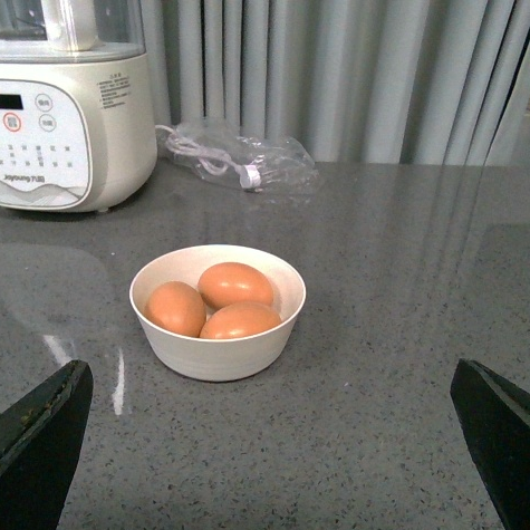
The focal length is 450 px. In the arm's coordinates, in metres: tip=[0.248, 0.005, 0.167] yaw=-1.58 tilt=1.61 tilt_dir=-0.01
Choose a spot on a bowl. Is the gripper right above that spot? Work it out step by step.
Bowl: at (202, 359)
Spot straight below the gripper: below the picture
Error right in the picture ~ -0.026 m
Error up in the picture ~ 0.137 m
Picture right, in the arm's axes = (cos(yaw), sin(yaw)) = (cos(-1.58), sin(-1.58)) = (-0.009, -1.000)
Picture up, in the arm's axes = (-sin(yaw), cos(yaw)) = (1.000, -0.009)
Move = error right * picture right + error up * picture up = -0.026 * (-0.009, -1.000) + 0.137 * (1.000, -0.009) = (0.137, 0.025) m
Goal = tip + move = (0.248, 0.005) + (0.137, 0.025) = (0.385, 0.030) m
Length of the move = sqrt(0.137**2 + 0.025**2) = 0.139 m
Lined up (within 0.02 m)? 0.139 >= 0.02, so no
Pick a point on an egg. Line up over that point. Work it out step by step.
Egg: at (175, 307)
Spot straight below the gripper: below the picture
Error right in the picture ~ -0.045 m
Error up in the picture ~ 0.170 m
Picture right, in the arm's axes = (cos(yaw), sin(yaw)) = (cos(-1.58), sin(-1.58)) = (-0.009, -1.000)
Picture up, in the arm's axes = (-sin(yaw), cos(yaw)) = (1.000, -0.009)
Move = error right * picture right + error up * picture up = -0.045 * (-0.009, -1.000) + 0.170 * (1.000, -0.009) = (0.170, 0.043) m
Goal = tip + move = (0.248, 0.005) + (0.170, 0.043) = (0.418, 0.048) m
Length of the move = sqrt(0.170**2 + 0.043**2) = 0.175 m
Already lined up (within 0.02 m)? 0.175 >= 0.02, so no
